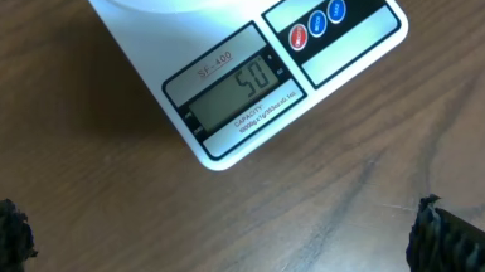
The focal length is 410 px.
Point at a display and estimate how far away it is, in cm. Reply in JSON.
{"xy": [251, 81], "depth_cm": 24.1}
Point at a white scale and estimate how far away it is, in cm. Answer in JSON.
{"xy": [246, 32], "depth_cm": 24.3}
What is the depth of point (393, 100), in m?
0.252
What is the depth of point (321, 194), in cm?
24.3
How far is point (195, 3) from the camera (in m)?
0.237
